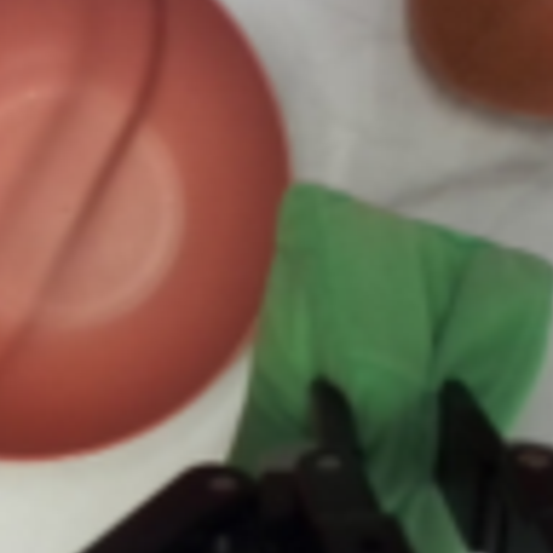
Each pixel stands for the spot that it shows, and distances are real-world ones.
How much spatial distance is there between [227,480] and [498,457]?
0.157 ft

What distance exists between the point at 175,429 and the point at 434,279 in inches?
6.30

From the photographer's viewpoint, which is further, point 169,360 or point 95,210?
point 95,210

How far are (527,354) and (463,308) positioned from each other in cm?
1.9

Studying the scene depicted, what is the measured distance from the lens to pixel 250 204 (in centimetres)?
25.6

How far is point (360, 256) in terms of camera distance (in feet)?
0.532

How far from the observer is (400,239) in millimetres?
164

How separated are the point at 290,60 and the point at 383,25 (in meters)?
0.039

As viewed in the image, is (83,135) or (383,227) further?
(83,135)

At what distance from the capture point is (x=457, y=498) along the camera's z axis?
0.447ft

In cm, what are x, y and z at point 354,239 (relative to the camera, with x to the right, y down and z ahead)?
(1.8, -0.9, 16.4)

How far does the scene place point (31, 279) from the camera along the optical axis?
0.282m

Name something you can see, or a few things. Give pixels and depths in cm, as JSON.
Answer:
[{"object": "green triangle", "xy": [411, 313], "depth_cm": 15.5}, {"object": "pink bowl", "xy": [14, 204], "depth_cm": 28.2}, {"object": "round red-orange fruit toy", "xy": [550, 25], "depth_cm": 22.2}]

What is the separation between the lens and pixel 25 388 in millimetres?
258

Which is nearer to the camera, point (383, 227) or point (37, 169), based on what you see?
point (383, 227)

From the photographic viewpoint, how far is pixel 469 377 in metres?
0.154

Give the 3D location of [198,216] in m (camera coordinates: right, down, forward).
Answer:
(-0.031, -0.024, 0.280)

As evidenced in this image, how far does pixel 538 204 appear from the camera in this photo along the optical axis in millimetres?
284
